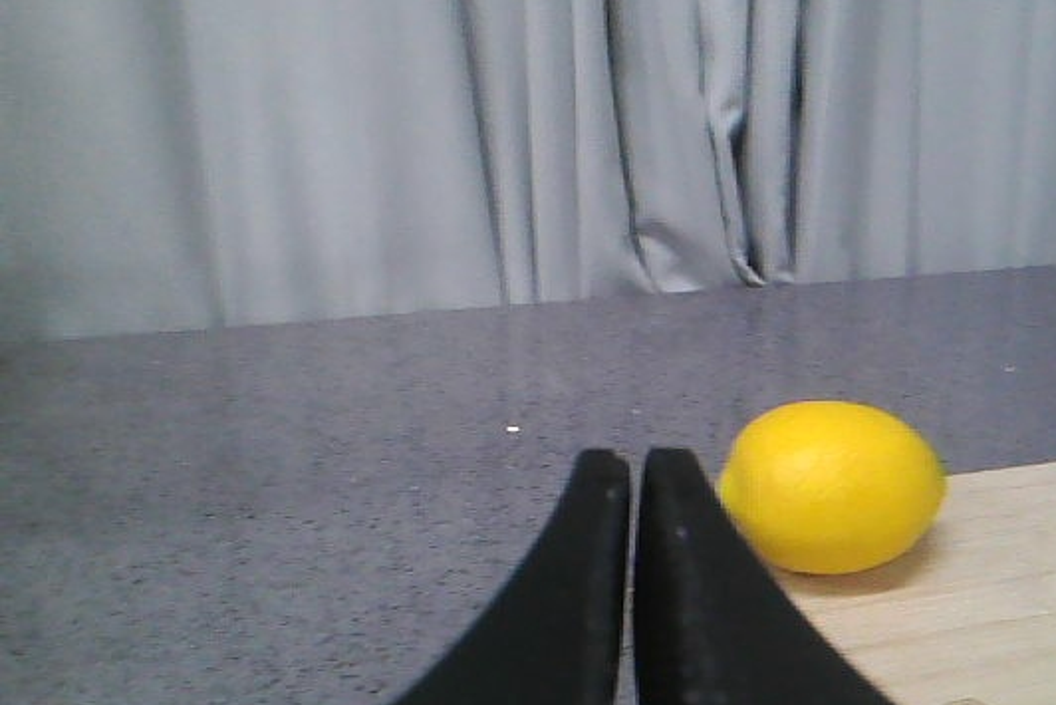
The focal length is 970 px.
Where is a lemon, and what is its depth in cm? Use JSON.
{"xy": [832, 485], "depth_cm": 35.6}
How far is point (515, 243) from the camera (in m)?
0.731
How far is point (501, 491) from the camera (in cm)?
47.8
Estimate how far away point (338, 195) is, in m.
0.689
